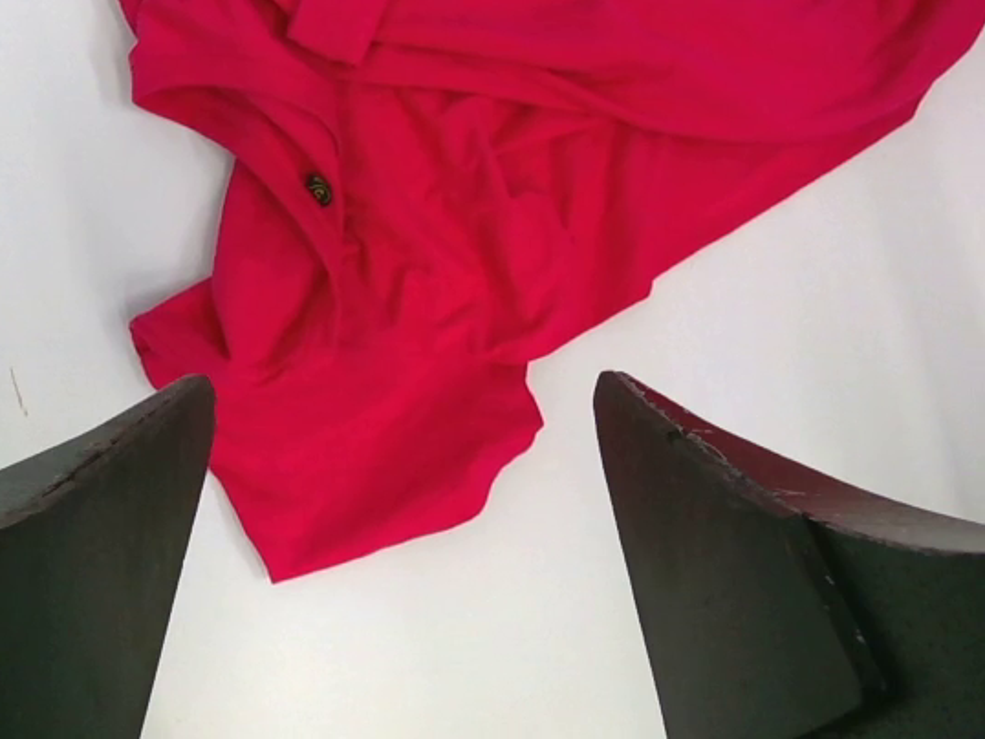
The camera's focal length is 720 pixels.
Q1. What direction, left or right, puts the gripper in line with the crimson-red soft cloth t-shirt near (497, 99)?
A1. Right

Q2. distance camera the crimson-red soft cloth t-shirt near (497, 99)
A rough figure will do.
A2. 40 cm

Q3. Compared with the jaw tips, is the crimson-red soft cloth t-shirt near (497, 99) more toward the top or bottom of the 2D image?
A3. Top

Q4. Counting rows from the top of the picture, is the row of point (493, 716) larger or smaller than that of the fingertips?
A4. Larger

